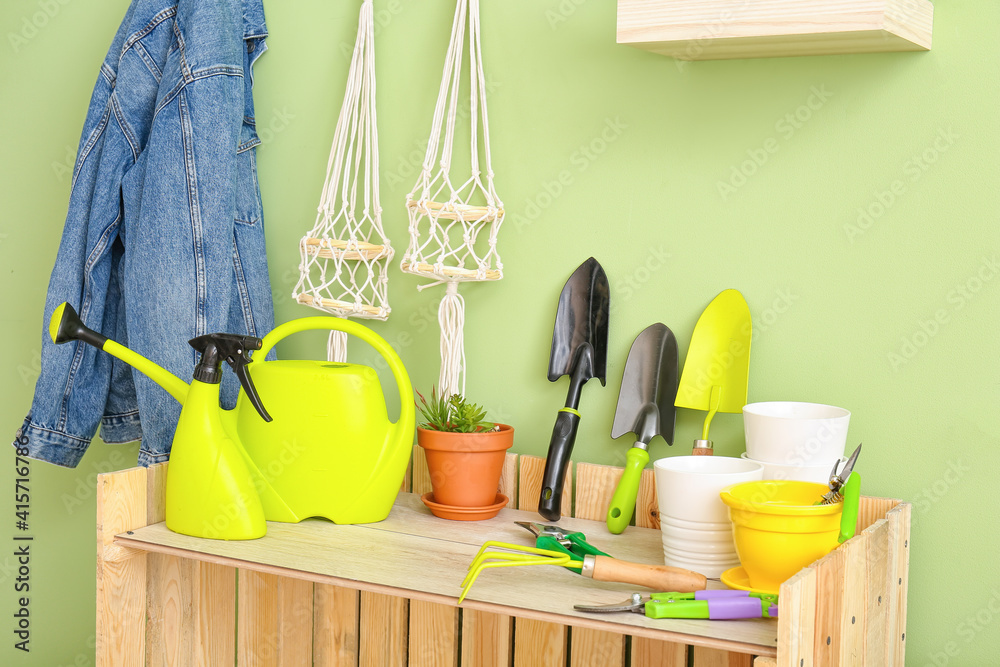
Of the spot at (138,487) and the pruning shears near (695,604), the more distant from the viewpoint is the spot at (138,487).
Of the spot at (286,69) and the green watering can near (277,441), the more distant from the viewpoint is the spot at (286,69).
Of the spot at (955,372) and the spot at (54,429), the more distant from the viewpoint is the spot at (54,429).
